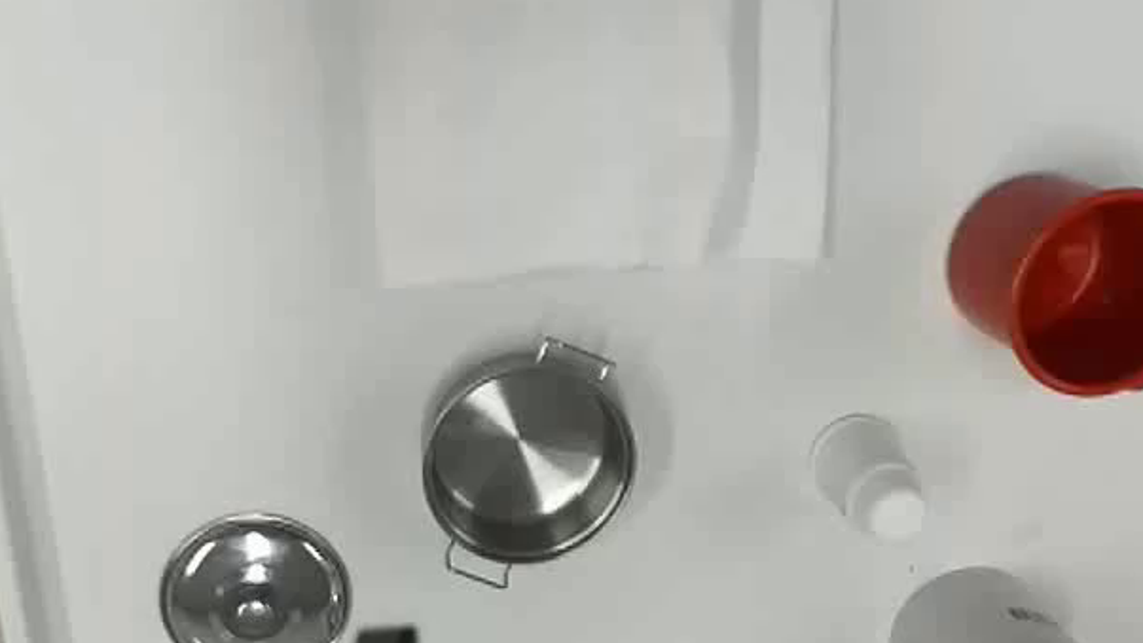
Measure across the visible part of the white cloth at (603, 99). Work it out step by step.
Real size: about 20.1 cm
Edge pixels: (369, 115), (829, 85)
Size in the image = sqrt((829 - 369)^2 + (115 - 85)^2) = 461 px
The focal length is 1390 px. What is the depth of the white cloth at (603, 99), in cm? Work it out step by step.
Depth = focal length * real size / size in the image = 1390 * 20.1 / 461 = 60.6 cm
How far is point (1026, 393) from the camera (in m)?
0.70
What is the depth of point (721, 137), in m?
0.62
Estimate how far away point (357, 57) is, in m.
0.60
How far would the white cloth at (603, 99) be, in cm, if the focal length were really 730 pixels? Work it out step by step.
Depth = focal length * real size / size in the image = 730 * 20.1 / 461 = 31.8 cm
